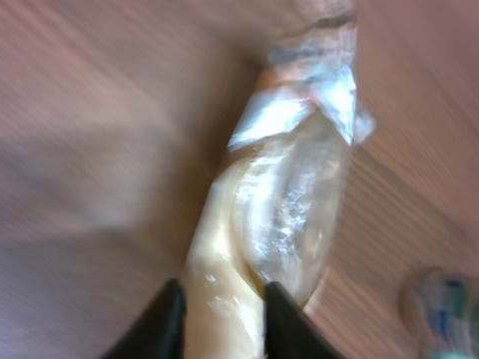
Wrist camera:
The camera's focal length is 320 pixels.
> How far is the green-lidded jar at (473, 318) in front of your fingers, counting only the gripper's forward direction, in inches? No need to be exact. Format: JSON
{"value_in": 4}
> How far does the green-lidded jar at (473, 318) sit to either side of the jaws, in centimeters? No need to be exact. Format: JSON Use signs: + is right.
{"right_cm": 19}
